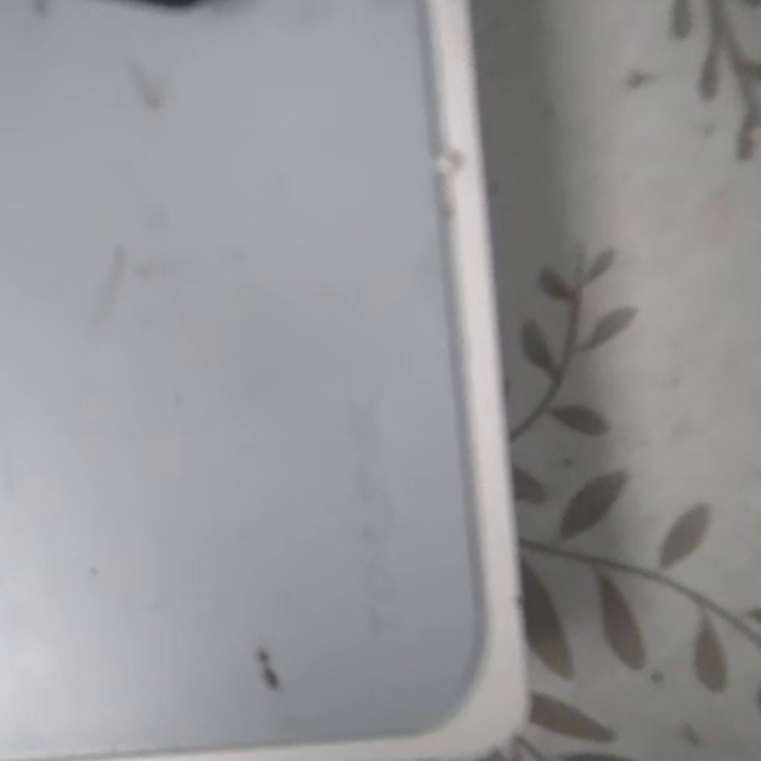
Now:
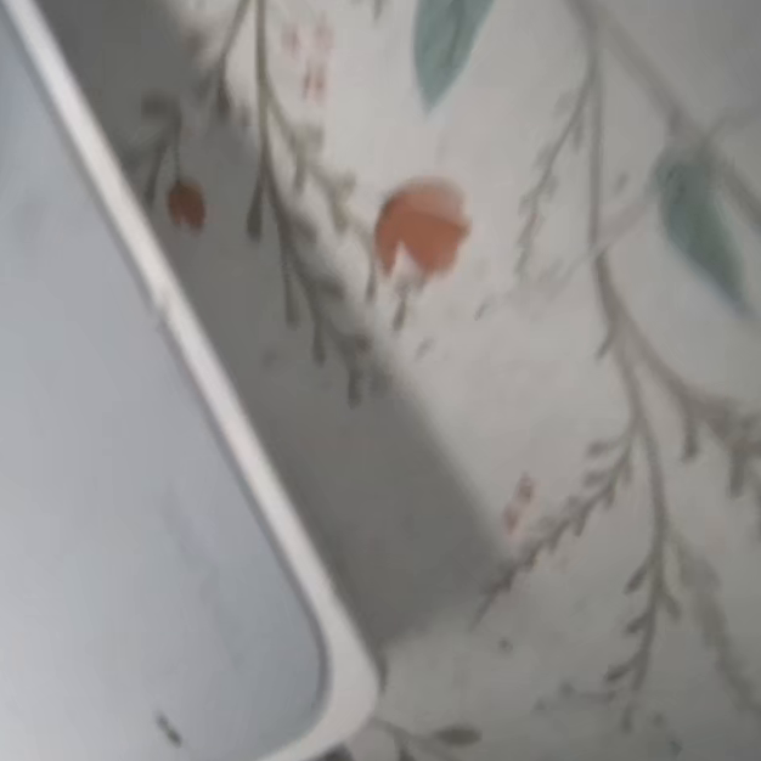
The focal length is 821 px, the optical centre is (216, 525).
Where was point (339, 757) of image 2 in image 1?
[618, 622]
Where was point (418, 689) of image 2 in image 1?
[744, 551]
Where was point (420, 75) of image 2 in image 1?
out of view
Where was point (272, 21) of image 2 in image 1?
out of view
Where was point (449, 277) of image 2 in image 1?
out of view
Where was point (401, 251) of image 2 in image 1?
out of view
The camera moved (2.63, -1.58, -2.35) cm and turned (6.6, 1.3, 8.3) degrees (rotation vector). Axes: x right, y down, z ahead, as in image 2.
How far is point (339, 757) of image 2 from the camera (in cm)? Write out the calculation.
Same point in image 1: (618, 622)
Lens distortion: small, but non-square pixels can throw off triangulation
Estimated depth: about 11.1 cm
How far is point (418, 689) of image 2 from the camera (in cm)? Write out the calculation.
Same point in image 1: (744, 551)
Lens distortion: small, but non-square pixels can throw off triangulation
Estimated depth: about 10.9 cm
